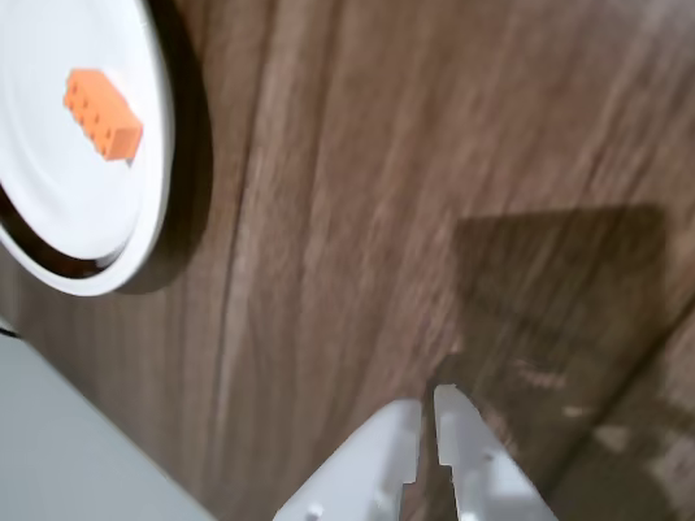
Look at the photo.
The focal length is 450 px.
distance camera the block
I need it in mm. Digits only.
=> 179
Test: the block width greater than 10 mm? Return a boolean.
=> True
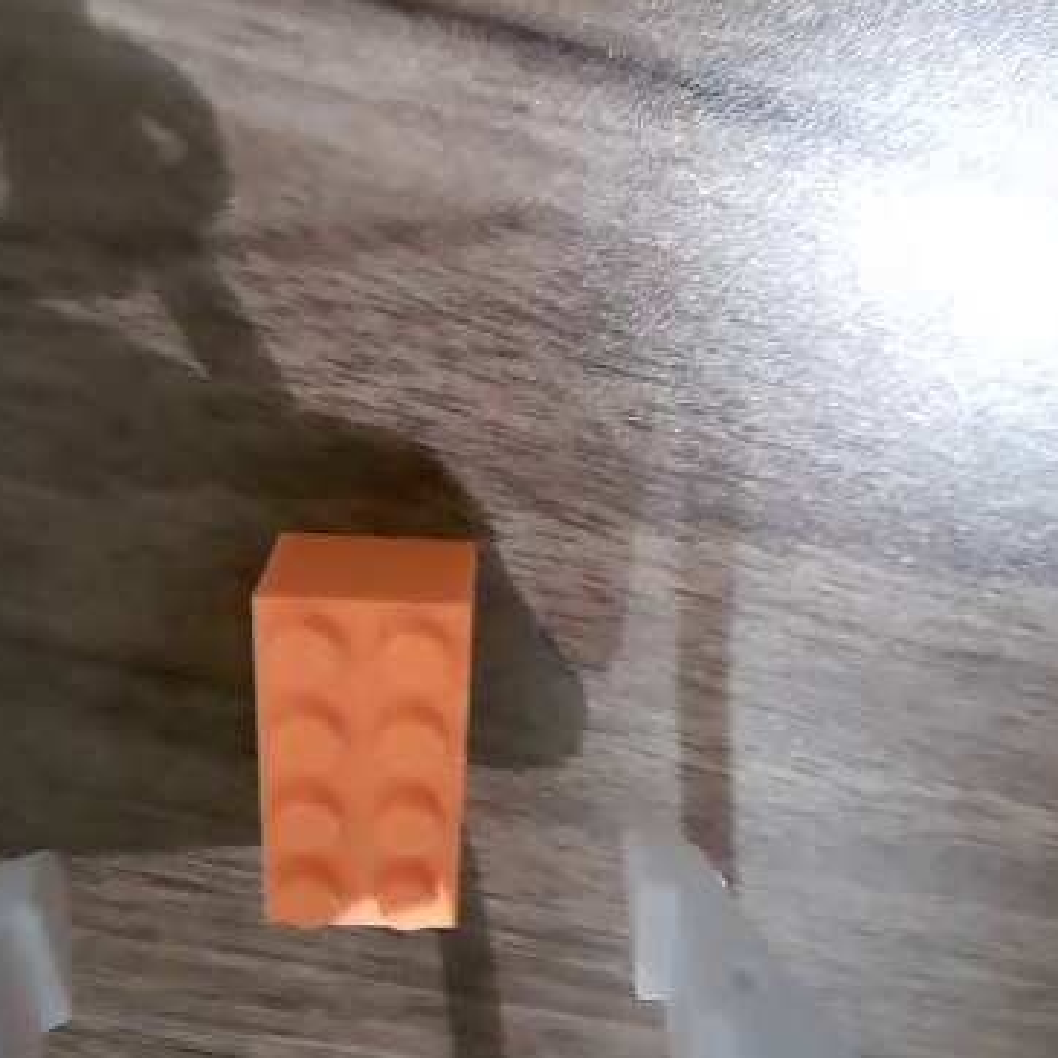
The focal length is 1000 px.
distance camera the block near (360, 618)
I need it in mm. Digits only.
=> 72
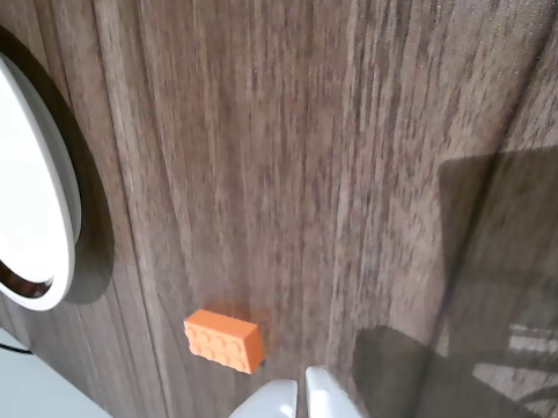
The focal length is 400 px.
distance camera the block
I need it in mm. Digits only.
=> 169
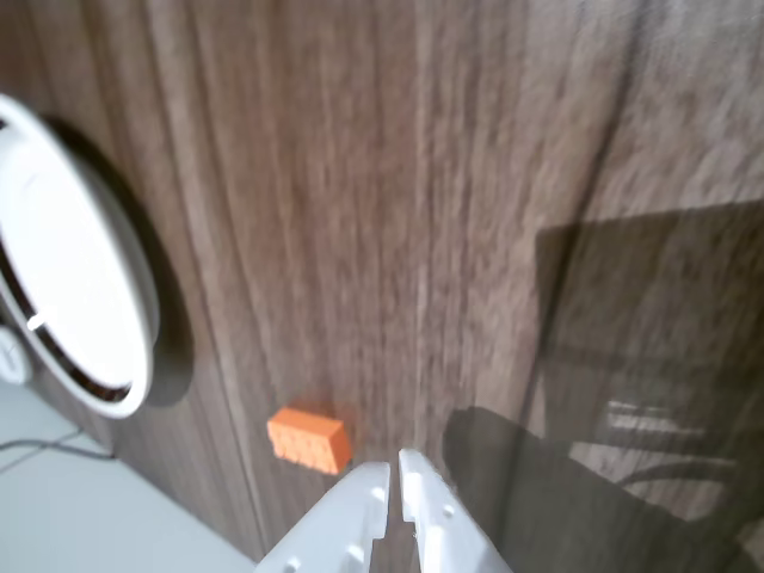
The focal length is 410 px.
distance camera the block
I need it in mm. Digits only.
=> 170
